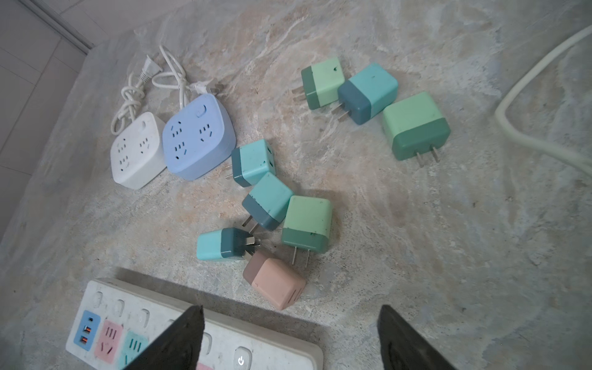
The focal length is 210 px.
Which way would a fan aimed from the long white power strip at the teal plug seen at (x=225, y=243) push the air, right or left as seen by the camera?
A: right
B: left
A

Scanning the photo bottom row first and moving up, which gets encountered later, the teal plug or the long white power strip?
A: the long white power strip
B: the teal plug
B

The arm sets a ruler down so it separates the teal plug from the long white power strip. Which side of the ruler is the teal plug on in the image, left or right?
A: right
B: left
A

